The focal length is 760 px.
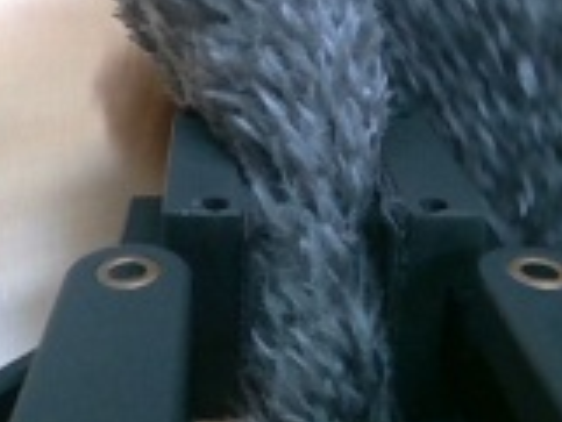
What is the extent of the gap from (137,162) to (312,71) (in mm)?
109

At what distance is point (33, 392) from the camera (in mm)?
60

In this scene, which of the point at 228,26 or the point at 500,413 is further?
the point at 228,26

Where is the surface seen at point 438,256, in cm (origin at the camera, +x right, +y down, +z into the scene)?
(1.7, 0.5, 8.5)

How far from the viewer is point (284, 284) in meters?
0.088

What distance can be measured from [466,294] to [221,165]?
3.3 centimetres

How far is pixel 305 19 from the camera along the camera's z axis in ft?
0.312

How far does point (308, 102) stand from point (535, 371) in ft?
0.140

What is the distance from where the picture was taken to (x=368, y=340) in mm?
86

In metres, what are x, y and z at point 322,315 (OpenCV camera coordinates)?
(0.005, 0.012, 0.086)

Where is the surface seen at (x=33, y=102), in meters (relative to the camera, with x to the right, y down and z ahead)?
(-0.065, -0.028, 0.194)

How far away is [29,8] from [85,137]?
4.7 centimetres

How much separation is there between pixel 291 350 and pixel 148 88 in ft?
0.451

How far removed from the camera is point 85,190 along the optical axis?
0.186 metres

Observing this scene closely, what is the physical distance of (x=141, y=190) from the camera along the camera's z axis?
0.191 metres

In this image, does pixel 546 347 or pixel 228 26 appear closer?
pixel 546 347

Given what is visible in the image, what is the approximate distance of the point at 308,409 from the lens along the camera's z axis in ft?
0.275

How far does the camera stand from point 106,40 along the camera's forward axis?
212 mm

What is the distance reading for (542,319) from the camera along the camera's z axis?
0.232 feet
